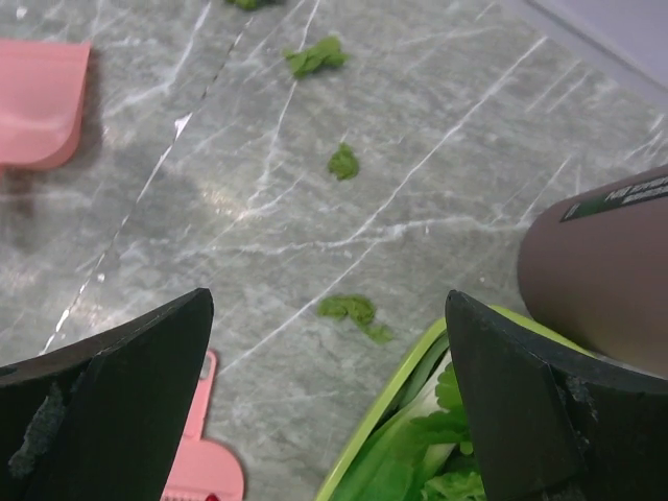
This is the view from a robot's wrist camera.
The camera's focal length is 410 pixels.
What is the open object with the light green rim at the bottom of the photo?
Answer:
A green container
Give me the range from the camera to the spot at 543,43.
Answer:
From the viewpoint of this photo, the spot at 543,43 is 443 millimetres away.
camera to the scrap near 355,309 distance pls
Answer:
The z-distance from the camera to the scrap near 355,309 is 395 millimetres.
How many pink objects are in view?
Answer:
Two
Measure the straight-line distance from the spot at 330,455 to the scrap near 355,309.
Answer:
Measured point to point, the spot at 330,455 and the scrap near 355,309 are 143 millimetres apart.
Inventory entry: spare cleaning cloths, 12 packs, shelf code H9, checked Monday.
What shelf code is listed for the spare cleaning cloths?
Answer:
H9
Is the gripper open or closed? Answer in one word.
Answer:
Open
